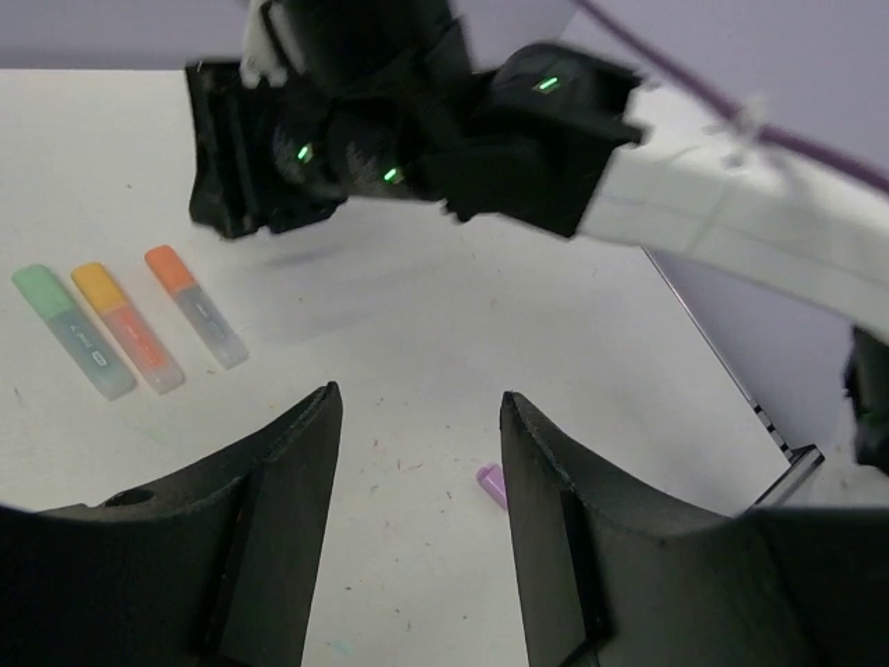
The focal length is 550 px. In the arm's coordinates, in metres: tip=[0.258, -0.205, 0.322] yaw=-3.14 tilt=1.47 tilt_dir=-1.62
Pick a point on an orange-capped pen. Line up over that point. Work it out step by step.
Orange-capped pen: pixel (93, 281)
Spot straight below the gripper: (252, 575)
Gap right in the picture ≈ -0.162 m
Gap up in the picture ≈ 0.194 m
Picture right, in the arm's axes = (cos(yaw), sin(yaw)) = (cos(-3.14), sin(-3.14)) = (-1.000, -0.002)
Picture up, in the arm's axes = (-sin(yaw), cos(yaw)) = (0.002, -1.000)
Move = gap right · picture right + gap up · picture up = -0.162 · (-1.000, -0.002) + 0.194 · (0.002, -1.000) = (0.162, -0.194) m
Target = tip + move = (0.258, -0.205) + (0.162, -0.194) = (0.420, -0.399) m
Distance to move = √(0.162² + (-0.194)²) = 0.253 m
Lined up already (within 0.02 m)? 0.253 ≥ 0.02, so no
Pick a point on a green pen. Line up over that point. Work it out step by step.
Green pen: pixel (35, 281)
Spot straight below the gripper: (252, 575)
Gap right in the picture ≈ -0.196 m
Gap up in the picture ≈ 0.181 m
Picture right, in the arm's axes = (cos(yaw), sin(yaw)) = (cos(-3.14), sin(-3.14)) = (-1.000, -0.002)
Picture up, in the arm's axes = (-sin(yaw), cos(yaw)) = (0.002, -1.000)
Move = gap right · picture right + gap up · picture up = -0.196 · (-1.000, -0.002) + 0.181 · (0.002, -1.000) = (0.196, -0.181) m
Target = tip + move = (0.258, -0.205) + (0.196, -0.181) = (0.454, -0.386) m
Distance to move = √(0.196² + (-0.181)²) = 0.267 m
Lined up already (within 0.02 m)? 0.267 ≥ 0.02, so no
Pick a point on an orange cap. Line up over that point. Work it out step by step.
Orange cap: pixel (161, 257)
Spot straight below the gripper: (252, 575)
Gap right in the picture ≈ -0.123 m
Gap up in the picture ≈ 0.231 m
Picture right, in the arm's axes = (cos(yaw), sin(yaw)) = (cos(-3.14), sin(-3.14)) = (-1.000, -0.002)
Picture up, in the arm's axes = (-sin(yaw), cos(yaw)) = (0.002, -1.000)
Move = gap right · picture right + gap up · picture up = -0.123 · (-1.000, -0.002) + 0.231 · (0.002, -1.000) = (0.123, -0.231) m
Target = tip + move = (0.258, -0.205) + (0.123, -0.231) = (0.381, -0.436) m
Distance to move = √(0.123² + (-0.231)²) = 0.262 m
Lined up already (within 0.02 m)? 0.262 ≥ 0.02, so no
